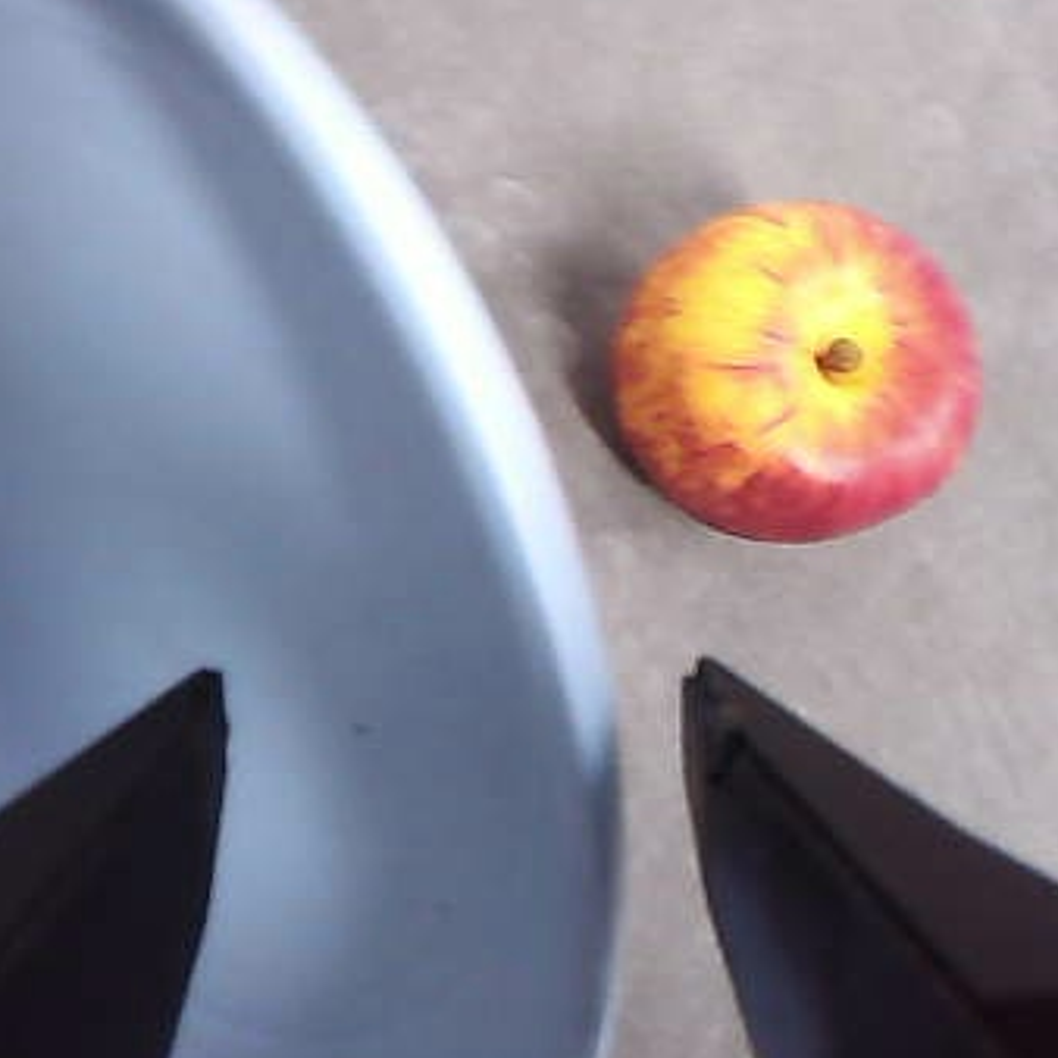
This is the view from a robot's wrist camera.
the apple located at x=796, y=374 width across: 0.076 metres.
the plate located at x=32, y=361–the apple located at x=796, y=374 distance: 0.162 metres.
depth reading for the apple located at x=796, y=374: 0.285 metres.
